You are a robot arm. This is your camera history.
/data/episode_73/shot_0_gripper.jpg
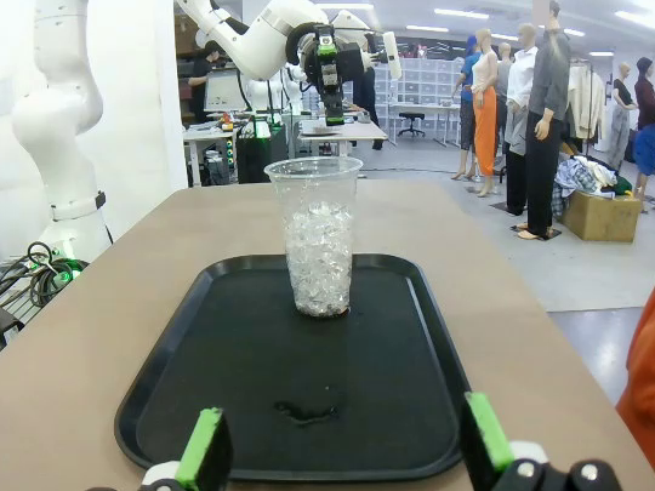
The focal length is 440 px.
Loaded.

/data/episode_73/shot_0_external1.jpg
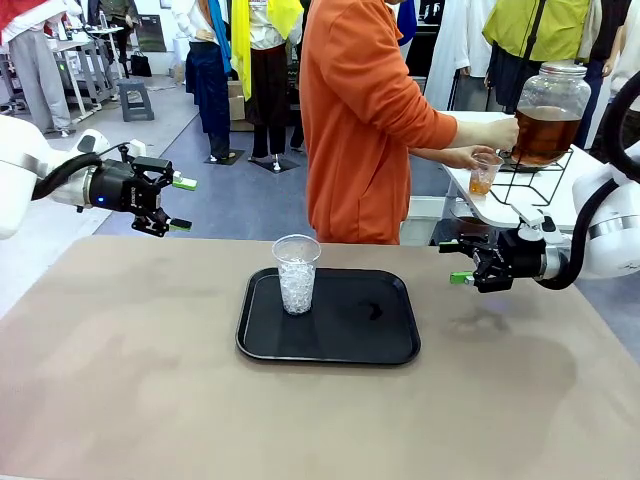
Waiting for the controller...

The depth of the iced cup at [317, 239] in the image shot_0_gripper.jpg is 39.1 centimetres.
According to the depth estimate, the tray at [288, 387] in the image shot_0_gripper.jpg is 32.2 centimetres from the camera.
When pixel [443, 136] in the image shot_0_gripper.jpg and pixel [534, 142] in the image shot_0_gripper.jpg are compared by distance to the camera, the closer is pixel [534, 142] in the image shot_0_gripper.jpg.
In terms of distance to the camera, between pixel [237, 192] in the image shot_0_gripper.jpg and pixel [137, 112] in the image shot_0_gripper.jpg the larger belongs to pixel [137, 112] in the image shot_0_gripper.jpg.
